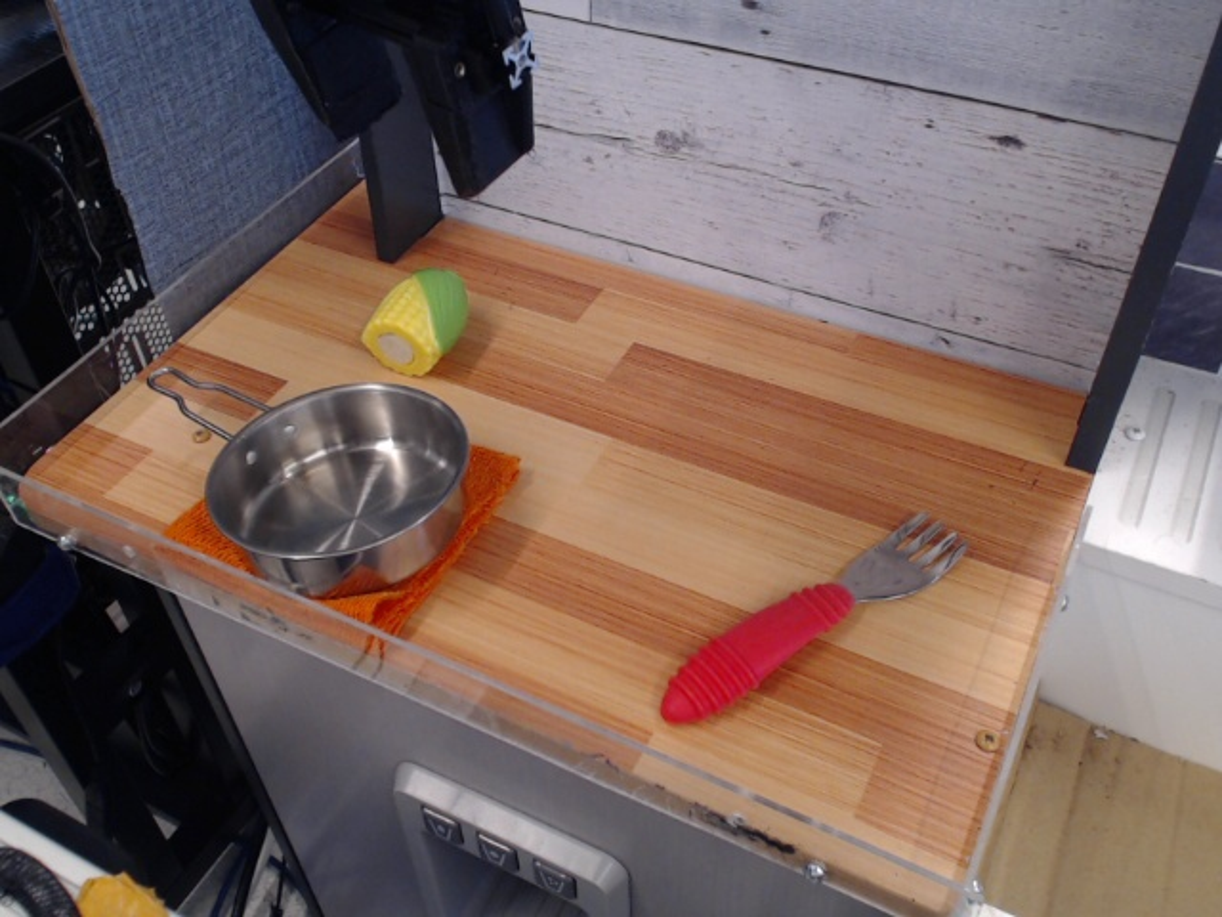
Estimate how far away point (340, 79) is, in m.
0.332
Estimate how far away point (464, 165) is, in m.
0.300
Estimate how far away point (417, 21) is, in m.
0.283
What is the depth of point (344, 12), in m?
0.302
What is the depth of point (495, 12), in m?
0.265
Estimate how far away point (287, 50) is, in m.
0.319
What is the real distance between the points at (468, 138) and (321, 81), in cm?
6.5
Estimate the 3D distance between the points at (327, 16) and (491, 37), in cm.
6.6
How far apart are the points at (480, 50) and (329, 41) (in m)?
0.073
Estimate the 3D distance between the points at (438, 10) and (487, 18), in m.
0.014
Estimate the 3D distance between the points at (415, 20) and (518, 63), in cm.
3.1
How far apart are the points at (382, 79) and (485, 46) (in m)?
0.083
